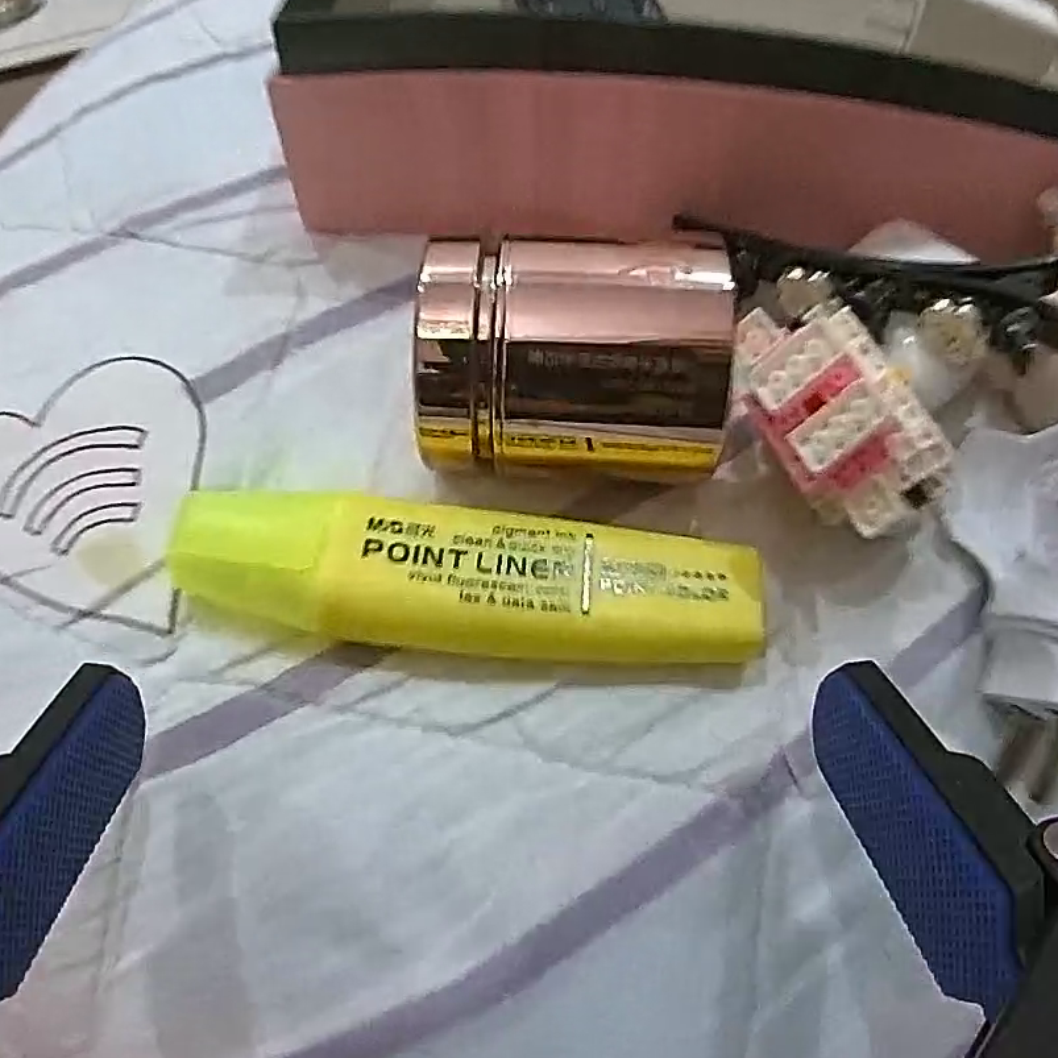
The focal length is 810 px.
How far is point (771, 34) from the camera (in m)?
0.141
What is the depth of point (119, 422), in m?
0.164
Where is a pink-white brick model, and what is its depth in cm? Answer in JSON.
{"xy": [841, 414], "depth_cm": 11.7}
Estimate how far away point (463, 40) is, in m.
0.151
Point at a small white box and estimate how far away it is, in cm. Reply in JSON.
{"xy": [973, 25], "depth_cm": 19.8}
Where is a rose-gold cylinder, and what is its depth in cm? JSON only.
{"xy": [571, 377], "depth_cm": 12.7}
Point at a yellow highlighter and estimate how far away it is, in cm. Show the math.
Pixel: (478, 579)
Opposite edges: (460, 657), (474, 507)
Size in the image = sqrt((474 - 460)**2 + (657 - 507)**2) = 151 px
True size ~ 2.5 cm
Distance from the camera = focal length * true size / size in the image = 810 * 2.5 / 151 = 13.4 cm
